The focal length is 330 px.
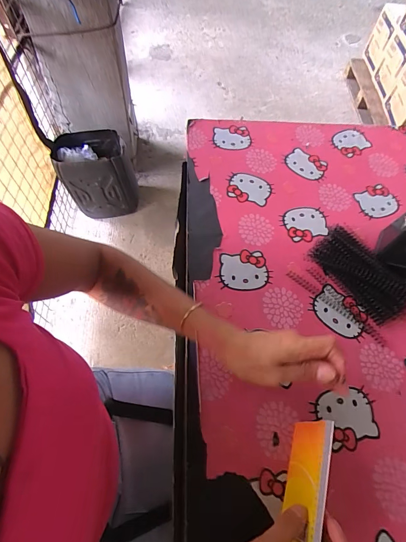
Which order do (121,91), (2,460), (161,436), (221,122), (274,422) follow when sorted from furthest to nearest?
1. (121,91)
2. (221,122)
3. (161,436)
4. (274,422)
5. (2,460)

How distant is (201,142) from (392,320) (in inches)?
19.42

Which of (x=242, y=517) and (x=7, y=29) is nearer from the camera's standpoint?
(x=242, y=517)

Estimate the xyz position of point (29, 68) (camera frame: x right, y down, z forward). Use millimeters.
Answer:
(-691, -806, 1306)

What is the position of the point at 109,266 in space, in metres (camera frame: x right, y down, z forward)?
(-0.124, -0.005, 0.434)

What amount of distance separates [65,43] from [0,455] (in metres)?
1.46

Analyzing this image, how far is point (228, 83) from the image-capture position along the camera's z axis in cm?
236.3

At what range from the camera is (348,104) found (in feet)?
7.79

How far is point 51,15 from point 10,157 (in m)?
0.52

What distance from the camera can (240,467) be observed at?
41.2 centimetres

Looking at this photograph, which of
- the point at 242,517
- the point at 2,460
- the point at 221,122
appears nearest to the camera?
the point at 2,460

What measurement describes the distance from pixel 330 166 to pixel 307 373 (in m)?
0.49

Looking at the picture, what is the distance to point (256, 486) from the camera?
404mm

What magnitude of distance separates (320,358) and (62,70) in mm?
1517

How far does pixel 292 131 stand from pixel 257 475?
661 millimetres

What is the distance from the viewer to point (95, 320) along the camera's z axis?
1.45m

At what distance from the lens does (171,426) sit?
23.68 inches

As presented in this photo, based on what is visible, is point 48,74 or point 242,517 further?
point 48,74

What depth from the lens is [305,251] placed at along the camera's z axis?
56.1 centimetres

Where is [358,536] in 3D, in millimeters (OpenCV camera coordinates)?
(184, 313, 386)

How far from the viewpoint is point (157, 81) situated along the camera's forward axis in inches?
95.15

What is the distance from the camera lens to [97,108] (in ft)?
4.92

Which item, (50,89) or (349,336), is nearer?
(349,336)
